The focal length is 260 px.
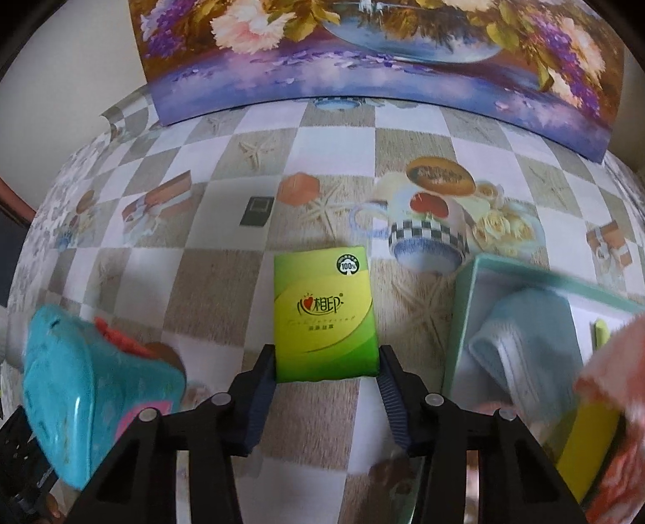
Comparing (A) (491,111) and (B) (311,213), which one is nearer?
(B) (311,213)

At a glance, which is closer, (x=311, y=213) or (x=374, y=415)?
(x=374, y=415)

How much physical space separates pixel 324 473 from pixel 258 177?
20.3 cm

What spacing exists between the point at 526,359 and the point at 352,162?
168 millimetres

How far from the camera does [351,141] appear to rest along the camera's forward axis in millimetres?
191

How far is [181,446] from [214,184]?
7.43 inches

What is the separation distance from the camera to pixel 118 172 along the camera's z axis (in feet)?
0.805

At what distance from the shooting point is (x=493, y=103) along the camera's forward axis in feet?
0.599

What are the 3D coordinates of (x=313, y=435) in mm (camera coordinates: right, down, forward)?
(-5, 91, 112)

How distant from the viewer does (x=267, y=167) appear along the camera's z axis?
0.624 ft

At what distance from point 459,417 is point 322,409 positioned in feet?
0.252

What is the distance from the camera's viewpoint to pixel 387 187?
168mm

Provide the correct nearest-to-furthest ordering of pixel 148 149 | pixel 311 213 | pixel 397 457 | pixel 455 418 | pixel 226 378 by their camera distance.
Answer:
pixel 455 418 → pixel 397 457 → pixel 226 378 → pixel 311 213 → pixel 148 149

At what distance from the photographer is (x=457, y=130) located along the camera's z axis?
0.188m

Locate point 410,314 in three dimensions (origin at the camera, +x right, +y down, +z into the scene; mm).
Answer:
(48, 28, 132)

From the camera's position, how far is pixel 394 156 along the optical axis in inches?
7.06

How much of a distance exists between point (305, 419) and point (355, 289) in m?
0.074

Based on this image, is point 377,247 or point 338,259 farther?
point 377,247

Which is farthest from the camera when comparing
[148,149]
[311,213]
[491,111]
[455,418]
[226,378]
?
[148,149]

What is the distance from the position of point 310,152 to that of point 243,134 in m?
0.079

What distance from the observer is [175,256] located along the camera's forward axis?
170 mm

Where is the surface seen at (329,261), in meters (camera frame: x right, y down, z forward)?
(0.003, 0.000, 0.124)

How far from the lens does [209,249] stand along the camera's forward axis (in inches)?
6.56
